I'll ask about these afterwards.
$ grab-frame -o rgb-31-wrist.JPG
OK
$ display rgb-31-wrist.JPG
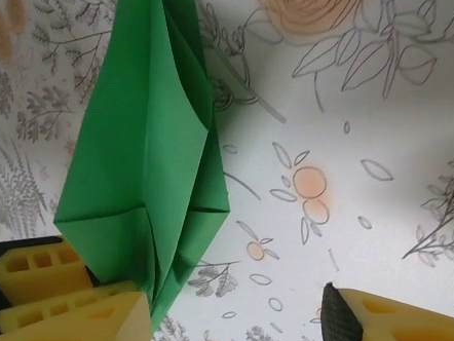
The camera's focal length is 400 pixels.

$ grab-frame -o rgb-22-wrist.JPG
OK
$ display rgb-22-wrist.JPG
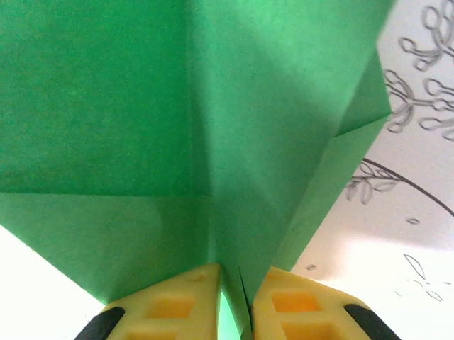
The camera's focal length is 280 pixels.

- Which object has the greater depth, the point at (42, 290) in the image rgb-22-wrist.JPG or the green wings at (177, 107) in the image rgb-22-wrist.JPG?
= point at (42, 290) in the image rgb-22-wrist.JPG
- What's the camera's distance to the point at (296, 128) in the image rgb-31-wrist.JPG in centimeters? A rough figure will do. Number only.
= 13
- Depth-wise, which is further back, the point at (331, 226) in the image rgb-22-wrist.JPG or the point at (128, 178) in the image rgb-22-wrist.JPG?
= point at (331, 226) in the image rgb-22-wrist.JPG
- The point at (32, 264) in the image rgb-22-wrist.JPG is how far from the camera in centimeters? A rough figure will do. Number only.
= 12
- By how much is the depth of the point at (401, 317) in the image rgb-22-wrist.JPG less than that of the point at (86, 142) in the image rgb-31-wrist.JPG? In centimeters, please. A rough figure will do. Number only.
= 5
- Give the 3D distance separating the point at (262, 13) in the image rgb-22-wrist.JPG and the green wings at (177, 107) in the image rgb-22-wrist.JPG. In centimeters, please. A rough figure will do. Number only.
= 3
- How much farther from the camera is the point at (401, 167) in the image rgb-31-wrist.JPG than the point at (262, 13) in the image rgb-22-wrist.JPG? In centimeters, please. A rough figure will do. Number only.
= 5
